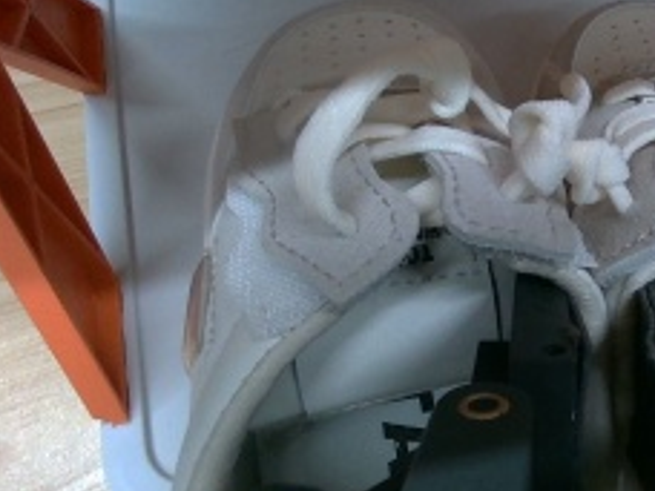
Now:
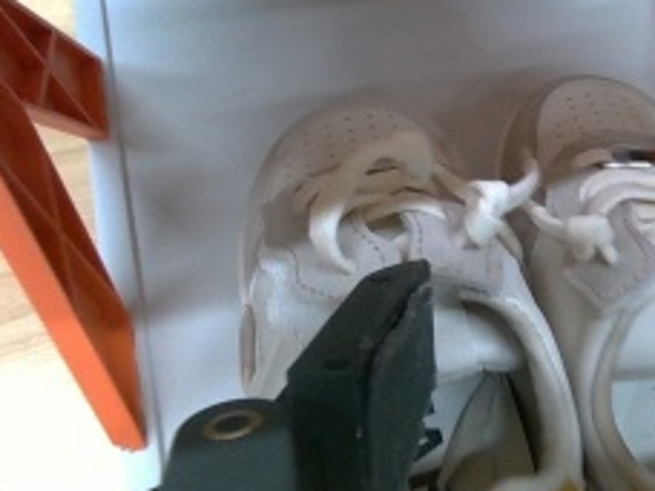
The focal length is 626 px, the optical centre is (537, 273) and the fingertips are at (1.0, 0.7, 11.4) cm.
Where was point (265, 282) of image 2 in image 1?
[230, 226]
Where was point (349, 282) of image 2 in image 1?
[344, 249]
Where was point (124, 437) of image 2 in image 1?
[105, 410]
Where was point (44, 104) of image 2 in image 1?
[20, 45]
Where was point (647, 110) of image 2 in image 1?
out of view
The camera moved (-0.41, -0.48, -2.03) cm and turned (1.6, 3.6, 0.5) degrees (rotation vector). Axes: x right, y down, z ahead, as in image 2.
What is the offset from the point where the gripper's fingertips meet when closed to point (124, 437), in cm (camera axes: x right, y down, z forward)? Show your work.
Same point in image 1: (105, 410)
Lens distortion: small
With the camera's turn undone = (105, 410) rotated by (-1.6, -3.6, -0.5) degrees = (42, 440)
Parallax in x = 42 - 124 = -82 px
Pixels from centre = 42 - 537 = -495 px
Depth = (focal length * move right - pixels from centre * move ahead) / parallax = (626 * (-0.41) - (-495) * (-2.03)) / (-82) = (-256.66 - 1004.85) / (-82) = -1261.51 / (-82) = 15.4 cm
Right of the camera ≈ -10.3 cm
Down from the camera ≈ 4.1 cm
From the fingertips = (right, down, depth) - fingertips = (-10.3, 4.1, 15.4) - (1.0, 0.7, 11.4) = (-11.3, 3.4, 4.0) cm
Would closing now pinch that exact spot? no
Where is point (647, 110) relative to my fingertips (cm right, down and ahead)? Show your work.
Same point in image 1: out of view, so can't triangulate
Depth ≈ 20.5 cm
Right of the camera = (x - centre x) * depth / focal length = (647 - 537) * 20.5 / 626 = 3.6 cm
Down from the camera = (y - centre y) * depth / focal length = (110 - 273) * 20.5 / 626 = -5.3 cm
From the fingertips = (right, down, depth) - fingertips = (3.6, -5.3, 20.5) - (1.0, 0.7, 11.4) = (2.6, -6.0, 9.1) cm
Would closing now pinch that exact spot? no
